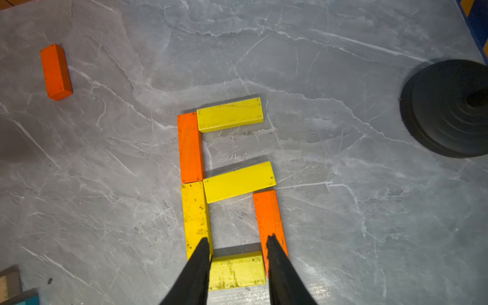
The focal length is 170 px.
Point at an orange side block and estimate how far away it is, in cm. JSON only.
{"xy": [268, 216], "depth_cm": 20.6}
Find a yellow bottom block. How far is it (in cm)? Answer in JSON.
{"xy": [237, 271], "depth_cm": 20.0}
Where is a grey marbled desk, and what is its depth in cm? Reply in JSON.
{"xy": [343, 211], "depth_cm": 21.1}
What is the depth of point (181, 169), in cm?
22.8
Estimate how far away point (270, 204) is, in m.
0.208
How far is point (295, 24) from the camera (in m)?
0.261
